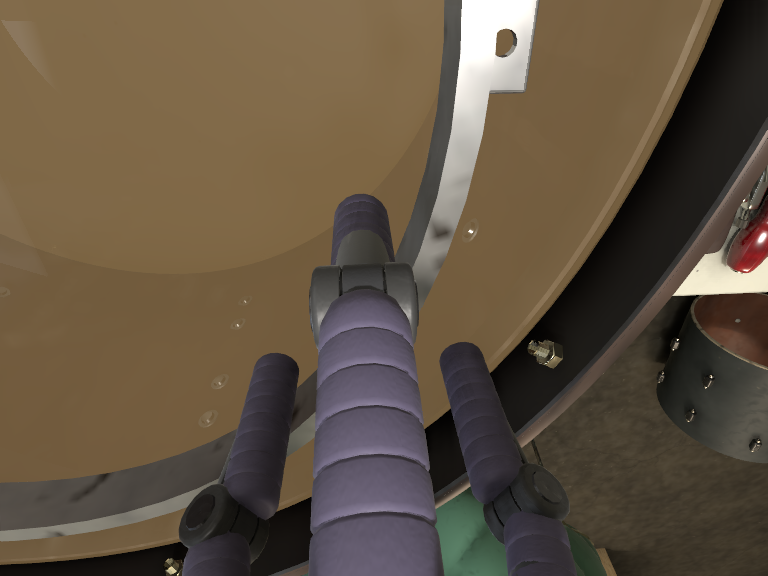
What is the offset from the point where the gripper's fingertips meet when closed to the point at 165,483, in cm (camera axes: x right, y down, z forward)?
(-7.7, 5.7, 4.4)

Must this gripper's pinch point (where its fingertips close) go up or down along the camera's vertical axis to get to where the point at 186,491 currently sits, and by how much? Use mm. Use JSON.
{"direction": "down", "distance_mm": 57}

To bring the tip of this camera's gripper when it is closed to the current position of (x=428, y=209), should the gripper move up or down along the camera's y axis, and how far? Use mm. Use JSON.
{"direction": "up", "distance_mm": 35}

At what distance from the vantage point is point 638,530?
230.7 centimetres

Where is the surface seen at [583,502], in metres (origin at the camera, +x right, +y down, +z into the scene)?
(0.904, 0.972, 2.140)

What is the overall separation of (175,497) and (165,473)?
15 millimetres

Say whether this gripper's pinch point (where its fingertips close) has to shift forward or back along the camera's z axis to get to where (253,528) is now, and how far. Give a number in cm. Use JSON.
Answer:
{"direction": "back", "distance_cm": 2.4}

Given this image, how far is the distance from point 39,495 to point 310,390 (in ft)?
0.397

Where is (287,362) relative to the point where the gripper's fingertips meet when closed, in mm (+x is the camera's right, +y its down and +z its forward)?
(-25, 7, 11)

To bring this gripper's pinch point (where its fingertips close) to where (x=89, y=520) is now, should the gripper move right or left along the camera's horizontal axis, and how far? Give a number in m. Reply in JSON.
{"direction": "left", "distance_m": 0.103}

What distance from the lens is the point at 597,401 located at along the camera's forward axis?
1768 mm

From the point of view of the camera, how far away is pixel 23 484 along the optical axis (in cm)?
18.8

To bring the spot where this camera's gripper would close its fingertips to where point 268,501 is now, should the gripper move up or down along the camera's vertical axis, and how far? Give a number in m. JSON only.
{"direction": "down", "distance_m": 0.034}

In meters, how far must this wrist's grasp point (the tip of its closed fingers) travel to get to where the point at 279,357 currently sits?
0.030

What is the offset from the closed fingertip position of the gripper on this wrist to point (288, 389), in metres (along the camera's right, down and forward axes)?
(-0.023, 0.014, 0.004)

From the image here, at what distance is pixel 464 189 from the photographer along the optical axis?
0.110 m

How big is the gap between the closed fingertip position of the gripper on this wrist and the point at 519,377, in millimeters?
64

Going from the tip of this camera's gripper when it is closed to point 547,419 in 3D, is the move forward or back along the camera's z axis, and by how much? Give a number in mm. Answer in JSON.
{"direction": "forward", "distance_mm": 18}

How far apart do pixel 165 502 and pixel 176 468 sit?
1.3cm

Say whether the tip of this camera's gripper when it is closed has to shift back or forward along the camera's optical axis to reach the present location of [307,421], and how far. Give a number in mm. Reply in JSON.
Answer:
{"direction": "forward", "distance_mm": 18}
